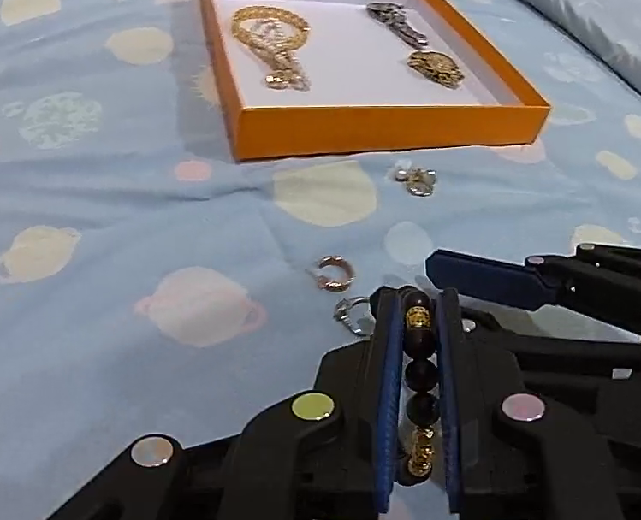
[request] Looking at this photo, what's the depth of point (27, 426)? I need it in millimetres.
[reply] 168 millimetres
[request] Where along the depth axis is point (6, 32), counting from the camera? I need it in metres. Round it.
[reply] 0.30 metres
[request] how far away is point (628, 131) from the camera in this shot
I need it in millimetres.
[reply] 376 millimetres
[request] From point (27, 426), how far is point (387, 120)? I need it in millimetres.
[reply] 231 millimetres
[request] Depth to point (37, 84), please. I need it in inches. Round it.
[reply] 11 inches
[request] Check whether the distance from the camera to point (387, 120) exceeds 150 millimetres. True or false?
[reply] True
